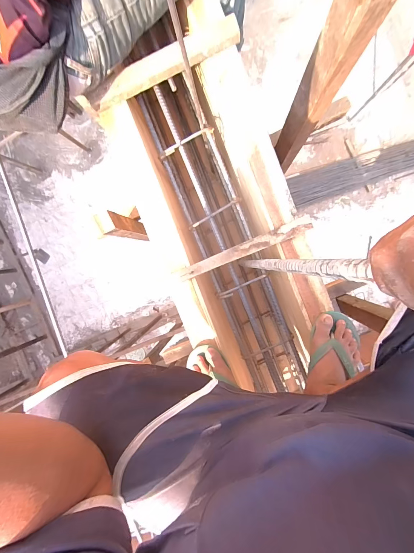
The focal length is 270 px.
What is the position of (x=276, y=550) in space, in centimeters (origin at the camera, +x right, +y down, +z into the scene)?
(4.9, 19.2, 18.6)

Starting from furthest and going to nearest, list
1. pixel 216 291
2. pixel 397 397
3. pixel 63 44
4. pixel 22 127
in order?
pixel 216 291 > pixel 22 127 > pixel 63 44 > pixel 397 397

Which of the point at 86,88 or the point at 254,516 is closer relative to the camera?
the point at 254,516

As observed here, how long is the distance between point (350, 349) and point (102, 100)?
2.481 ft

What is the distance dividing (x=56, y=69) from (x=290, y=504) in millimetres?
656

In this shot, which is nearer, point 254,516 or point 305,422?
point 254,516

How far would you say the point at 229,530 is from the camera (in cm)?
20.4

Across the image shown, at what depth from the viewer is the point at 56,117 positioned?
19.85 inches

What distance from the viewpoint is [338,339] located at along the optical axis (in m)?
0.57

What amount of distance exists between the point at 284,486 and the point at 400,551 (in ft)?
0.29

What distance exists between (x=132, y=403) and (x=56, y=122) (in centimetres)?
52.9

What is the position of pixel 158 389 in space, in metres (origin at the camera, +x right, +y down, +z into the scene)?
(-0.064, 0.151, 0.356)

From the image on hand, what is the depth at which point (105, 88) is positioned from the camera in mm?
571

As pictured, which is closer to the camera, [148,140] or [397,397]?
[397,397]

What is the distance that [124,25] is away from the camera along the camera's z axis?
46.8cm

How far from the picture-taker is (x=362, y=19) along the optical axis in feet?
1.21

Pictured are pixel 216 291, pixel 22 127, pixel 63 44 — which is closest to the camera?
pixel 63 44

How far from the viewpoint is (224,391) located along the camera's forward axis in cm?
40.0

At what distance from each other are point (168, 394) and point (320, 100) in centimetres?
64.6

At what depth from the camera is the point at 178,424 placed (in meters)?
0.34

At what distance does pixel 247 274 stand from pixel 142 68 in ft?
2.21

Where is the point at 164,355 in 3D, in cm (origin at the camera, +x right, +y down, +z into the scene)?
(-17.4, 32.3, 108.6)

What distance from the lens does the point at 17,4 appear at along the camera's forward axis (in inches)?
13.95
